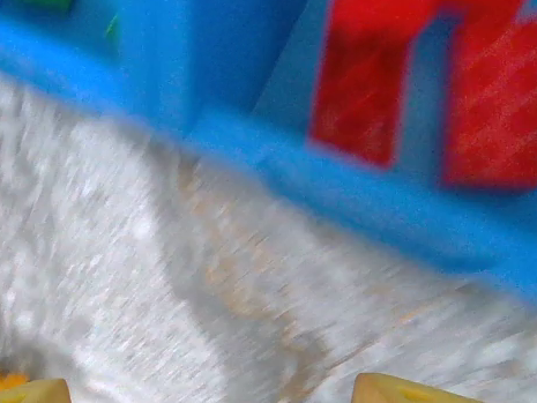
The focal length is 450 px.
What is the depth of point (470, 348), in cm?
17.5
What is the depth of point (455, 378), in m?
0.174
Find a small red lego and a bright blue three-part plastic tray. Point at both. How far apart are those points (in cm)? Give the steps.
Small red lego: pixel (501, 99), depth ≈ 16.3 cm
Bright blue three-part plastic tray: pixel (211, 59), depth ≈ 14.4 cm
Difference across the image ≈ 10.6 cm
Depth difference = 16.3 - 14.4 = 1.9 cm
Total distance = √(difference across the image² + depth difference²) = √(10.6² + 1.9²) = 10.8 cm
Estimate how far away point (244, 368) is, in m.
0.192
